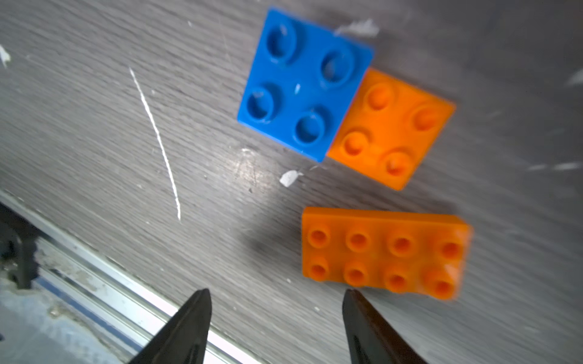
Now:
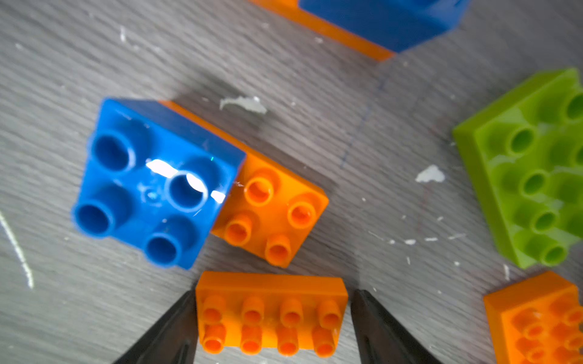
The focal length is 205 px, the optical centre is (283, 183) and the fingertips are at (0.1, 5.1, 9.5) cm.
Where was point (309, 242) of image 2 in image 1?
[421, 170]
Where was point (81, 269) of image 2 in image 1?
[213, 202]
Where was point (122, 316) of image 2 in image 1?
[239, 249]
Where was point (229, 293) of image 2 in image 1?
[334, 221]
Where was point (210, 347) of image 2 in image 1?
[315, 273]
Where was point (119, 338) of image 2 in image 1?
[234, 269]
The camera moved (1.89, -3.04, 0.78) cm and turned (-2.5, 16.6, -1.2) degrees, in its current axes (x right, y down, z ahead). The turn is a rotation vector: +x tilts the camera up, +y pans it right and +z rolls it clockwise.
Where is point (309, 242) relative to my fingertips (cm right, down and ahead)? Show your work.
In image 1: (421, 170)
Lens distortion: small
Without the rotation = (421, 170) rotated by (2.5, -16.6, 1.2) degrees = (348, 165)
Shift in y = 165 − 242 = -77 px
Pixels from centre = 165 − 183 = -18 px
Depth = (focal length × move down − pixels from centre × move ahead) ÷ shift = (205 × (-3.04) − (-18) × 0.78) ÷ (-77) = (-623.2 − (-14.04)) ÷ (-77) = -609.16 ÷ (-77) = 7.9 cm
Right of the camera ≈ 1.0 cm
Down from the camera ≈ 2.1 cm
Offset = (right, down, depth) − fingertips = (1.0, 2.1, 7.9) − (0.1, 5.1, 9.5) = (0.9, -3.0, -1.6) cm
Would closing now pinch that exact spot? no
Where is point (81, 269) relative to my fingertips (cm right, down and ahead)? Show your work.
In image 1: (213, 202)
Lens distortion: small
Without the rotation = (213, 202) rotated by (2.5, -16.6, 1.2) degrees = (137, 193)
Shift in y = 193 − 269 = -76 px
Pixels from centre = 193 − 183 = 10 px
Depth = (focal length × move down − pixels from centre × move ahead) ÷ shift = (205 × (-3.04) − 10 × 0.78) ÷ (-76) = (-623.2 − 7.8) ÷ (-76) = -631 ÷ (-76) = 8.3 cm
Right of the camera ≈ -8.2 cm
Down from the camera ≈ 3.3 cm
Offset = (right, down, depth) − fingertips = (-8.2, 3.3, 8.3) − (0.1, 5.1, 9.5) = (-8.3, -1.8, -1.2) cm
Would closing now pinch that exact spot? no
